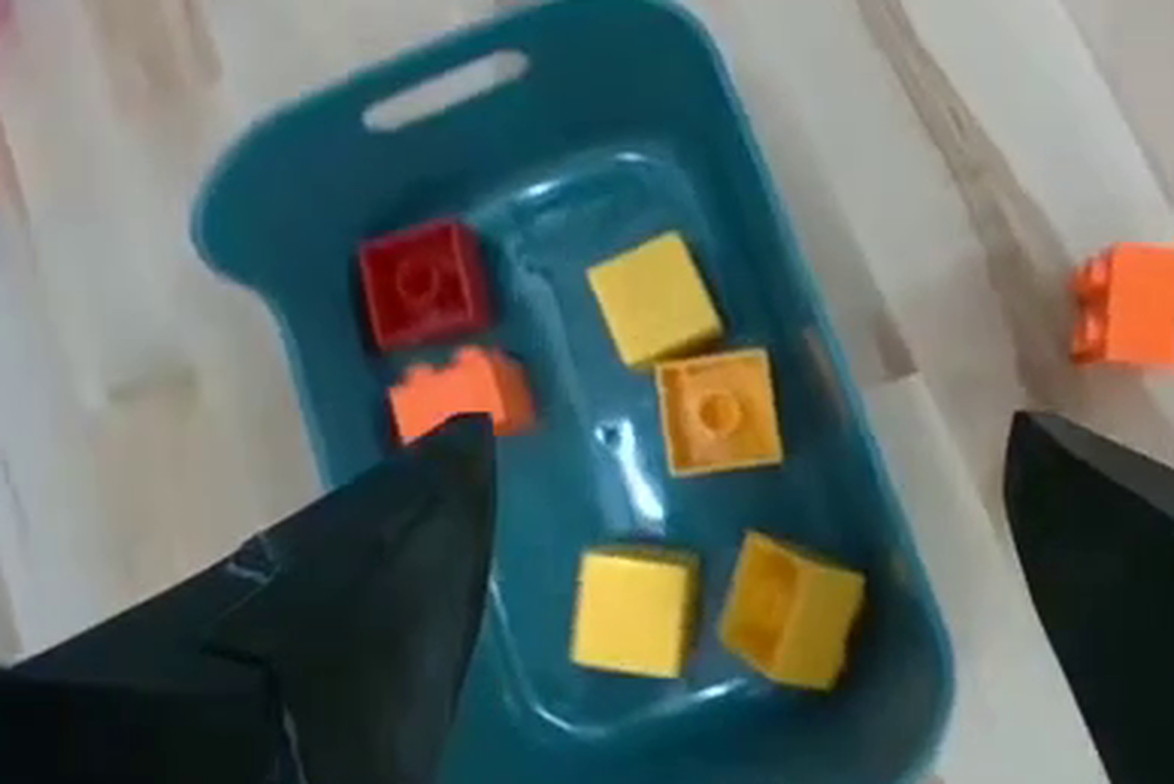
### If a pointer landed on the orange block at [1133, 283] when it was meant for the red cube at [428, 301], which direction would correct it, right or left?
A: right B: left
B

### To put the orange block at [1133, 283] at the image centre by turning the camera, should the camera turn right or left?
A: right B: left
A

